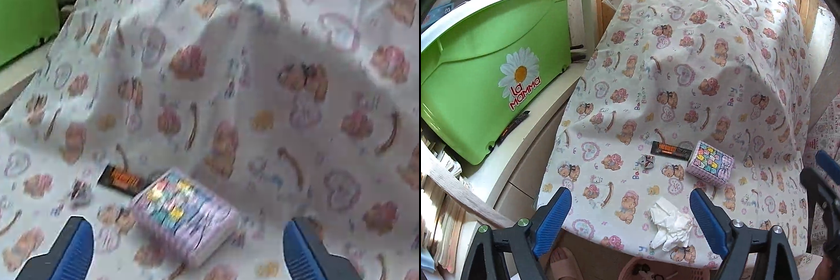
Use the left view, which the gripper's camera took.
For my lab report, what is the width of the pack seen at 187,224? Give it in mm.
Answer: 75mm
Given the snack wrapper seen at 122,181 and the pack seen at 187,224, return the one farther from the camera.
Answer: the snack wrapper
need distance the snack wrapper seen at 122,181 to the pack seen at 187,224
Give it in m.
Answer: 0.096m
